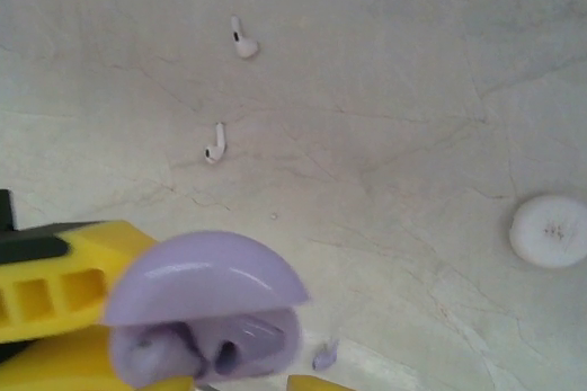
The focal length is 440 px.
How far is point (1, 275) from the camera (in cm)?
10.6
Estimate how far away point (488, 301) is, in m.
0.319
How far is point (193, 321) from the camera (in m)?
0.103
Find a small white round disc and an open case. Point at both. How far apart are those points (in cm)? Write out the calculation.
Small white round disc: at (552, 229), depth ~ 28.3 cm
Open case: at (201, 312), depth ~ 9.3 cm
Offset in the image plane ~ 21.4 cm
Depth offset = 28.3 - 9.3 = 19.0 cm
Distance = sqrt(offset in the image plane**2 + depth offset**2) = sqrt(21.4**2 + 19.0**2) = 28.6 cm
